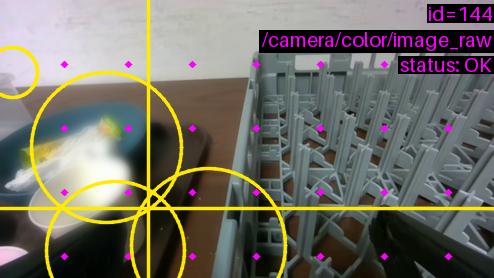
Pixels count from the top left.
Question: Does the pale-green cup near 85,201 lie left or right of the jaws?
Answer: left

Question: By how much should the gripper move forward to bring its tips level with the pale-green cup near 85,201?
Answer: 123 mm

